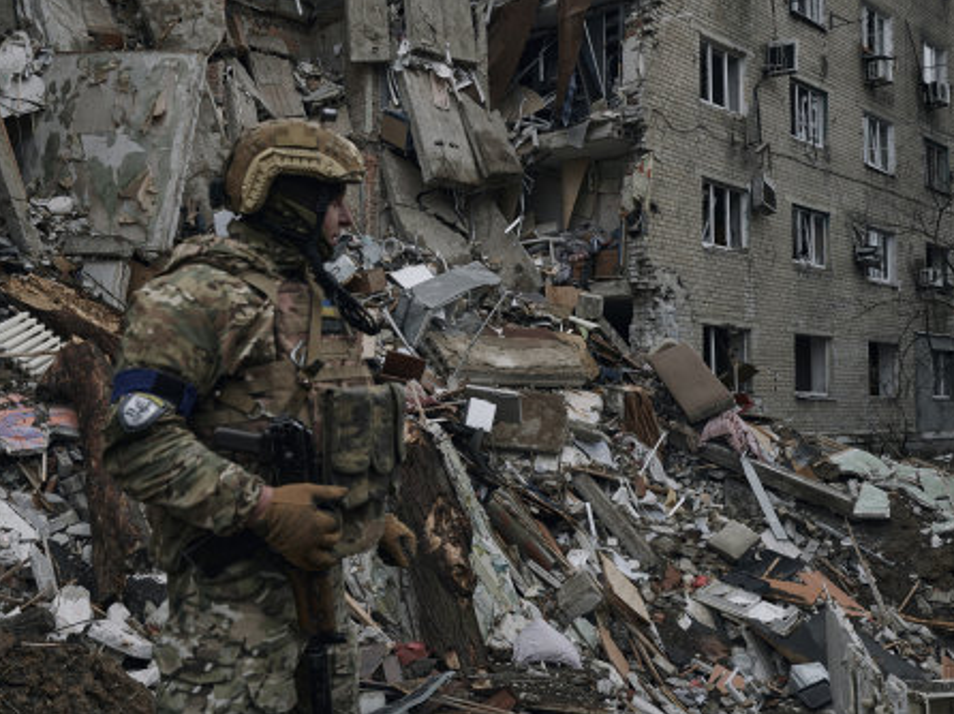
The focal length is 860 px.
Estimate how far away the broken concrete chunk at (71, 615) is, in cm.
406.6
